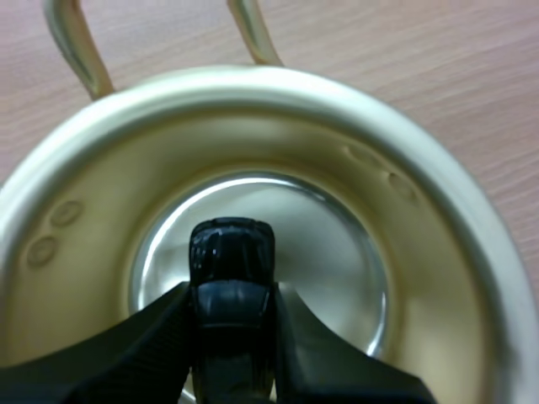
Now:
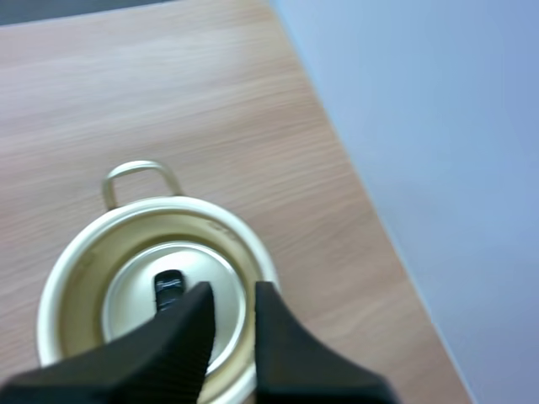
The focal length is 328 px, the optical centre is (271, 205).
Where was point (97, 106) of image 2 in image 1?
out of view
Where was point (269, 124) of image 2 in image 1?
out of view
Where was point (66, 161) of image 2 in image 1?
out of view
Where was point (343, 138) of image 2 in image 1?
out of view
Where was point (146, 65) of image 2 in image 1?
out of view
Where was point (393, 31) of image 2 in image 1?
out of view
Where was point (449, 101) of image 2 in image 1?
out of view
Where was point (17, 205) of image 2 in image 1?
out of view
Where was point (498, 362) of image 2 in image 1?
out of view
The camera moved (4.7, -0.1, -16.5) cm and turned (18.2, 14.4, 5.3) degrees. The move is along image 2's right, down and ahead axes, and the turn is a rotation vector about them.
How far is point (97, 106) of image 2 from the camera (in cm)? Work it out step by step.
Match in image 1: out of view, so can't triangulate
Estimated depth ≈ 34.6 cm
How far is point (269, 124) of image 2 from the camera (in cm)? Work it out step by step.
Match in image 1: out of view, so can't triangulate
Estimated depth ≈ 37.1 cm
